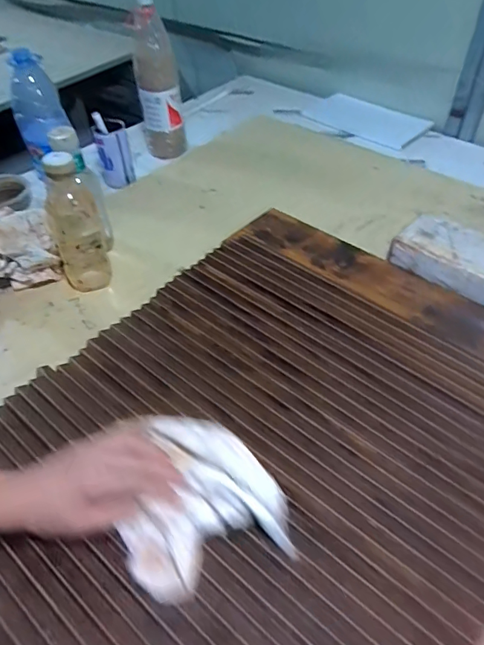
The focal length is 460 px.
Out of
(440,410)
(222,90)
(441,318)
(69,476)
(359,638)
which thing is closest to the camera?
(359,638)

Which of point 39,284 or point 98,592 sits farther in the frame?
point 39,284

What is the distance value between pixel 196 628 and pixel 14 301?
1.920 feet

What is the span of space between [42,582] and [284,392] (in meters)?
0.310

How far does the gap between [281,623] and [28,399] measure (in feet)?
1.241

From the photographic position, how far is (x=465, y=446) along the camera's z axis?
1.601 feet

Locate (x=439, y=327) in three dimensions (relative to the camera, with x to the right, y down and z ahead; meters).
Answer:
(0.281, 0.007, 0.652)

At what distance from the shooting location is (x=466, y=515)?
0.440 m

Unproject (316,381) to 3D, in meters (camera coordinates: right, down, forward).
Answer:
(0.092, 0.073, 0.559)

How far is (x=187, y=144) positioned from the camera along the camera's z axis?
3.514 ft

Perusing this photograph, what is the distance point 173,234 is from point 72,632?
678 mm

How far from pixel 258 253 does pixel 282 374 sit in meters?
0.238

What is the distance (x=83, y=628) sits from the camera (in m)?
0.380

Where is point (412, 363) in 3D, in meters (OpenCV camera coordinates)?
(0.213, 0.052, 0.572)

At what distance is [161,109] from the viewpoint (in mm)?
995

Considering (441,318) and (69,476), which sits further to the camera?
(441,318)

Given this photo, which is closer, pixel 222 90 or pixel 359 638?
pixel 359 638

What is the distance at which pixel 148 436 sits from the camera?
0.475m

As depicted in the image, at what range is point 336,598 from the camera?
0.393 meters

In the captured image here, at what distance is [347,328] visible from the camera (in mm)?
623

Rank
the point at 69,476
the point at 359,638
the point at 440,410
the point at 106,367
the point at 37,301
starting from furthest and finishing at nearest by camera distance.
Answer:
the point at 37,301
the point at 106,367
the point at 440,410
the point at 69,476
the point at 359,638

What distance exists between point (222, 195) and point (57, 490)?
0.698 m

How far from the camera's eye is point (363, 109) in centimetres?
126.3
